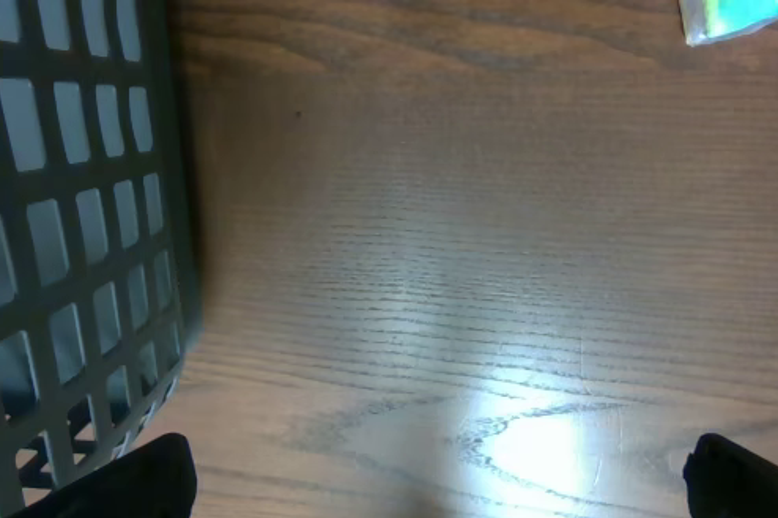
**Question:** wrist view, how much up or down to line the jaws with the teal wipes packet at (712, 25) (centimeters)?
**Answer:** 8 cm up.

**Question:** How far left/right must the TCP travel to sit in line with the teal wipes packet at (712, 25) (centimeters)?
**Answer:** 11 cm right.

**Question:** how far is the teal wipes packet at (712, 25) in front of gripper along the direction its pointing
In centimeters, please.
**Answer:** 16 cm.

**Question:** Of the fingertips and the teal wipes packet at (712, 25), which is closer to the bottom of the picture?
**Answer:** The fingertips.

